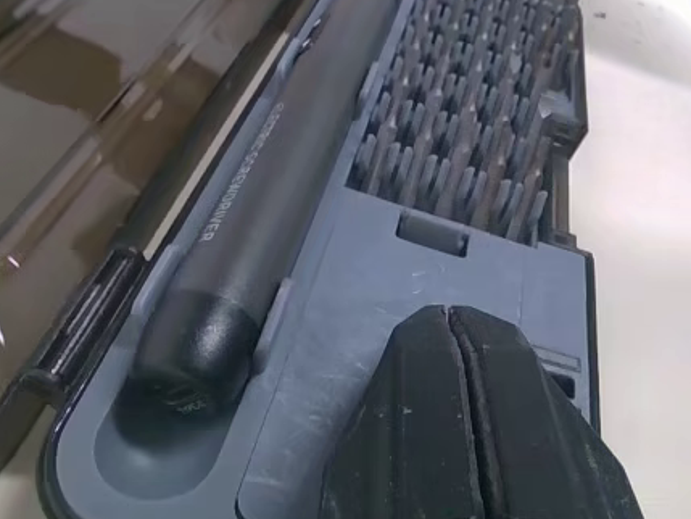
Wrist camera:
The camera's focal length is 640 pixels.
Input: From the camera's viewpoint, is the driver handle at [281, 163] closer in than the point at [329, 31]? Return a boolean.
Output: True
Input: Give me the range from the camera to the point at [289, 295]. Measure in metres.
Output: 0.105 metres or so.
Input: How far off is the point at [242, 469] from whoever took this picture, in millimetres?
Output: The depth is 90 millimetres.
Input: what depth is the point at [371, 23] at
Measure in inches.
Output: The depth is 6.6 inches.
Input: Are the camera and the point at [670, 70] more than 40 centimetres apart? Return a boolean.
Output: False
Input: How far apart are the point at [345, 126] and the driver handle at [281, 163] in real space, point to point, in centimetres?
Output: About 2.2 centimetres apart.
